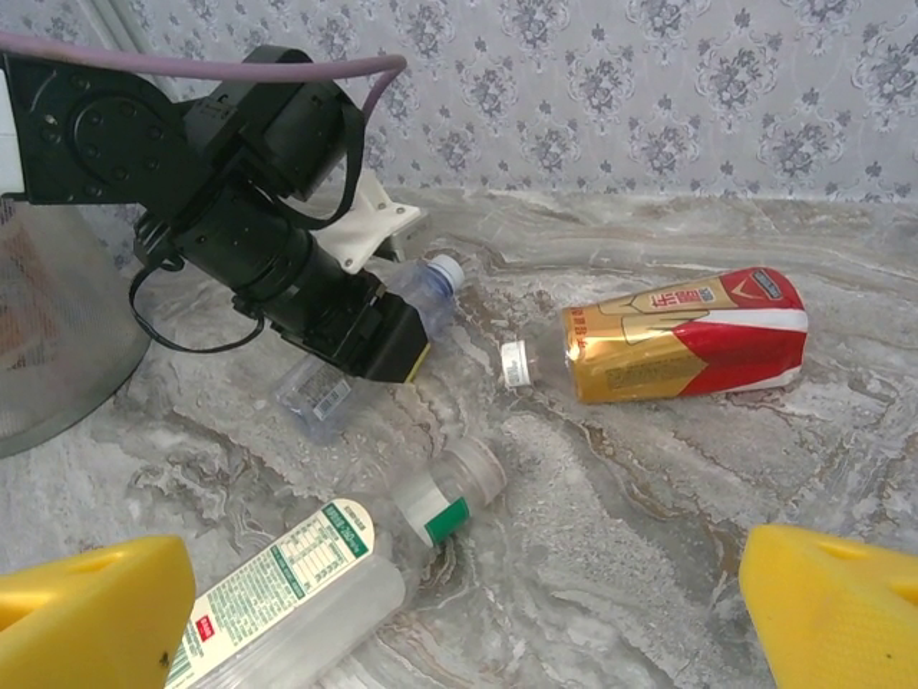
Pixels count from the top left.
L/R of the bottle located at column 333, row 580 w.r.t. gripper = left
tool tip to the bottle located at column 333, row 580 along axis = 4.9 in
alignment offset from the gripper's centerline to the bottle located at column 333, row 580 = left by 2.4 in and down by 5.6 in
